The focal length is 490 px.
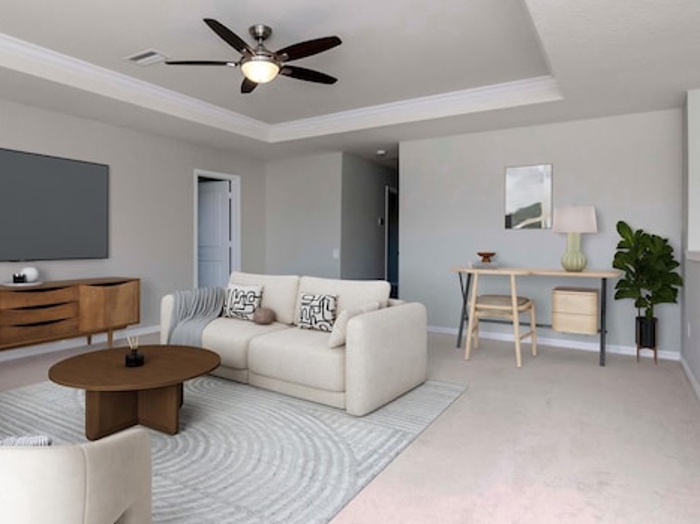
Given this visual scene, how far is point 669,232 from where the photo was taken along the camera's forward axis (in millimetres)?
5168

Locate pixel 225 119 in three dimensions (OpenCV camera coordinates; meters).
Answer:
(-1.47, -1.68, 5.57)

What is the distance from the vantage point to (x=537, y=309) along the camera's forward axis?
578 cm

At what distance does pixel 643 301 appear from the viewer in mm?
4919

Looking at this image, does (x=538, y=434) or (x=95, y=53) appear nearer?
(x=538, y=434)

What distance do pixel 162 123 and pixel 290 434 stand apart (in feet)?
12.6

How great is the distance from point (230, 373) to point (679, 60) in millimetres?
3993

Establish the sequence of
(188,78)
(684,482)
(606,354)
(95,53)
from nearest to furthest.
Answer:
(684,482)
(95,53)
(188,78)
(606,354)

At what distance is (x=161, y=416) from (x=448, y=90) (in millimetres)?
3994

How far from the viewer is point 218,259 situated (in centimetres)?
723

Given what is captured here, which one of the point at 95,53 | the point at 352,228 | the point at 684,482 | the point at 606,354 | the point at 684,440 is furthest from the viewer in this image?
the point at 352,228

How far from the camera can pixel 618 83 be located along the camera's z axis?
414 cm

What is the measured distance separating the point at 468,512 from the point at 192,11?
326 cm

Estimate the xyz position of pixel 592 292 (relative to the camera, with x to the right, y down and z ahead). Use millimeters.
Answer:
(2221, 275, 4781)

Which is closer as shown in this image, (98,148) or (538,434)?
(538,434)

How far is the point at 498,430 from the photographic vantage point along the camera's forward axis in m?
3.07

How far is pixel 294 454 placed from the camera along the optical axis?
8.67 ft

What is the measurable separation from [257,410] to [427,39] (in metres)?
2.96

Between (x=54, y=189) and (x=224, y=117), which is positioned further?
(x=224, y=117)

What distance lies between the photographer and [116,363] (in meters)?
2.95

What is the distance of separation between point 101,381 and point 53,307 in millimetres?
2194

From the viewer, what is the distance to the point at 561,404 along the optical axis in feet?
11.8

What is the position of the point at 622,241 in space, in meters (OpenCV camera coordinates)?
(2.62, -0.21, 5.02)
